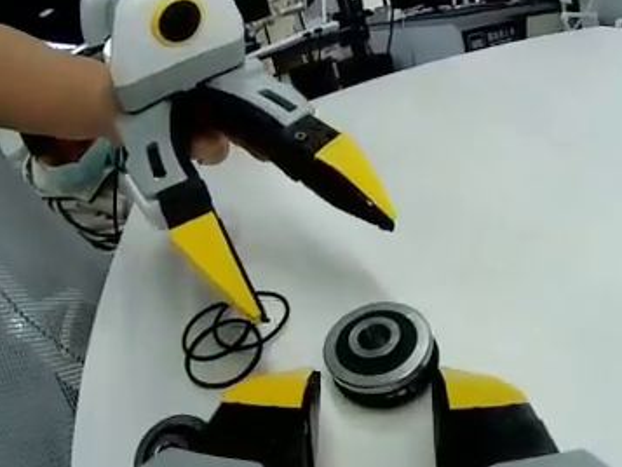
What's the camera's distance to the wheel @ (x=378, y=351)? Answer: 5.0 inches.
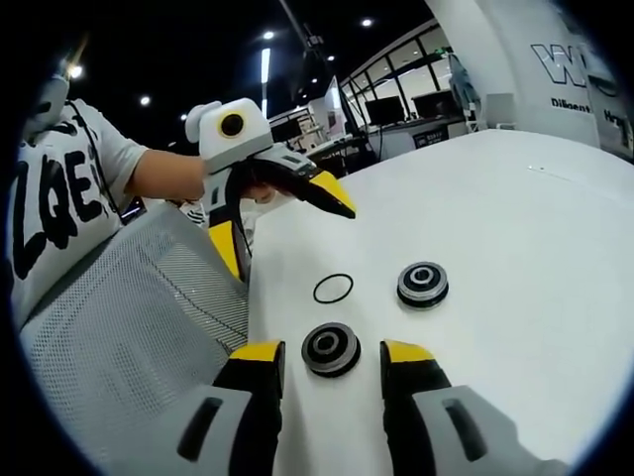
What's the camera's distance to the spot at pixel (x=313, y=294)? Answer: 8.6 inches.
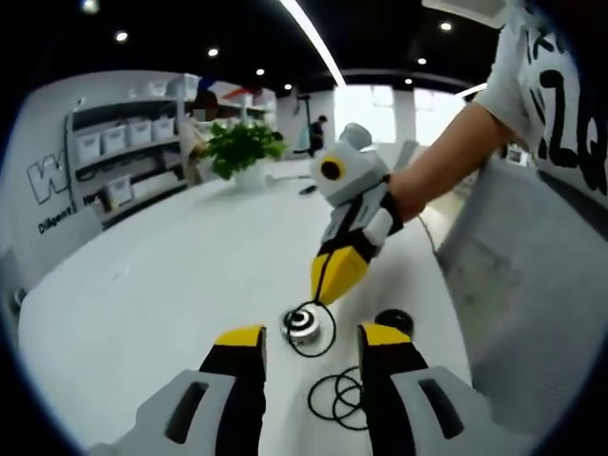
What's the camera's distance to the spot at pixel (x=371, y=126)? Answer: 159.9 inches.
